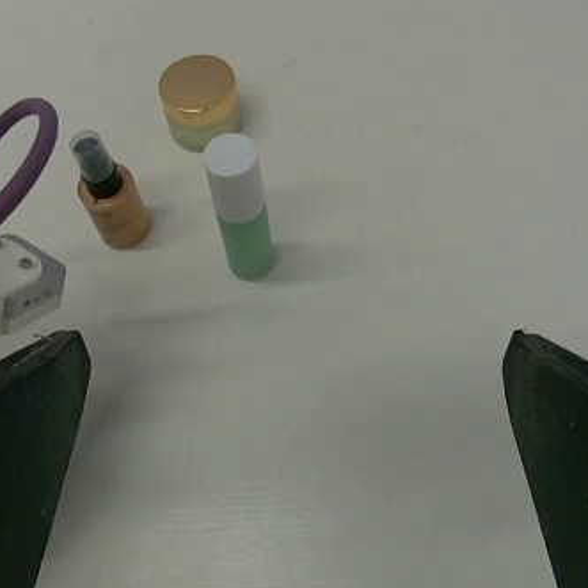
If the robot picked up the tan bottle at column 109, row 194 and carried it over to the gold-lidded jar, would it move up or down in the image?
up
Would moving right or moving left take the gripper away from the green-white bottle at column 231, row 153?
right
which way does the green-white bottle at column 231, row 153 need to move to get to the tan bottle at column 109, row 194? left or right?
left
